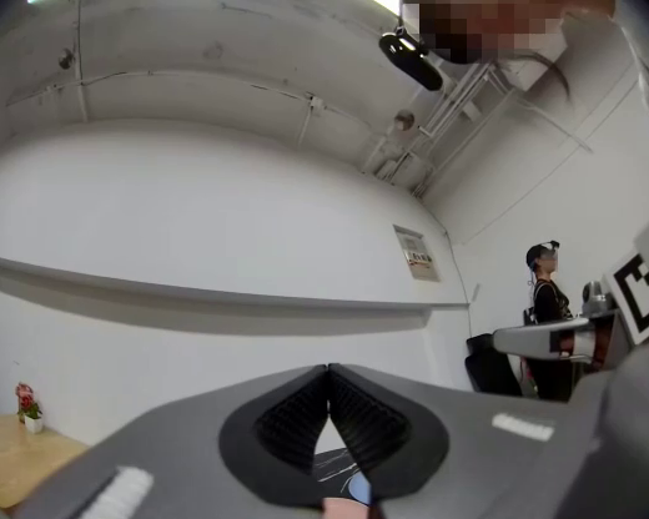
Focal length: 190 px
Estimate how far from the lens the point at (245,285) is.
757 mm

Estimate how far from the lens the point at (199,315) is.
744 mm

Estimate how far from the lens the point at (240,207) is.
976 mm

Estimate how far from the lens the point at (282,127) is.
1525 mm

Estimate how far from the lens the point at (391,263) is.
1277 mm

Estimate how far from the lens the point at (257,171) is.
1217 mm

